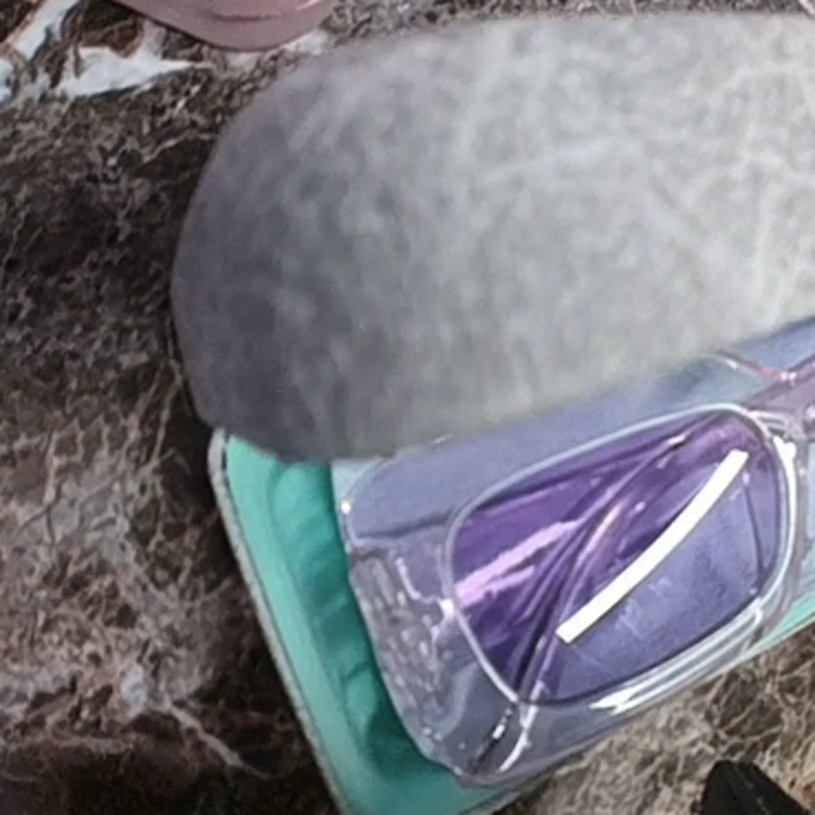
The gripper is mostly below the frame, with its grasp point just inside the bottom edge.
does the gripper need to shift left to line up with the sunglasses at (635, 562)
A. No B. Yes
A. No
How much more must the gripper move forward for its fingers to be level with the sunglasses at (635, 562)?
1.7 cm
